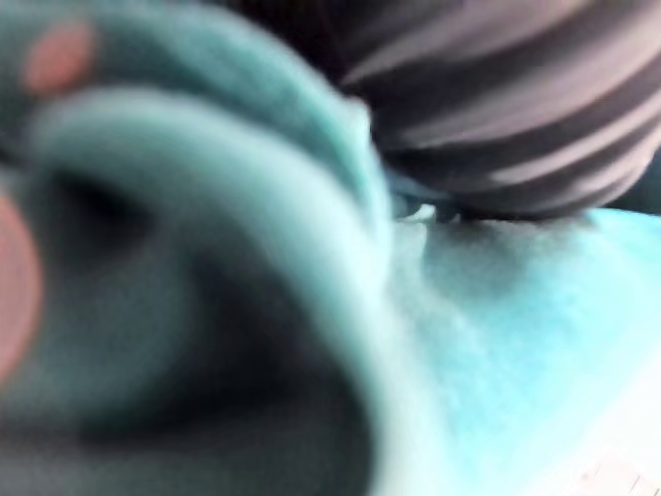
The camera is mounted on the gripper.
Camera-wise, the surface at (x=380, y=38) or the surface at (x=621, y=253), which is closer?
The surface at (x=380, y=38) is closer.
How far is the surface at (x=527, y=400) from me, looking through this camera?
Somewhere near 0.066 metres.
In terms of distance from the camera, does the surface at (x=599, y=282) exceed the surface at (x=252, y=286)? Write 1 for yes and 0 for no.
1
